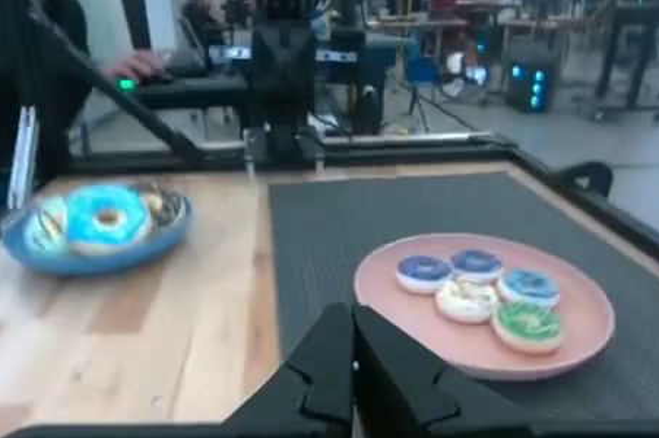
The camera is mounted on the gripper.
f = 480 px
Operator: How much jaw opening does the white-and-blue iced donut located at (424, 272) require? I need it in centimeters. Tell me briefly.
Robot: 4.6 cm
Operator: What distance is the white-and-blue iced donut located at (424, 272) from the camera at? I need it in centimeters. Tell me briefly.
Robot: Looks like 42.2 cm.
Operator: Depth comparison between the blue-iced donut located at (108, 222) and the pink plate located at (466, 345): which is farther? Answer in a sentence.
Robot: The blue-iced donut is further away.
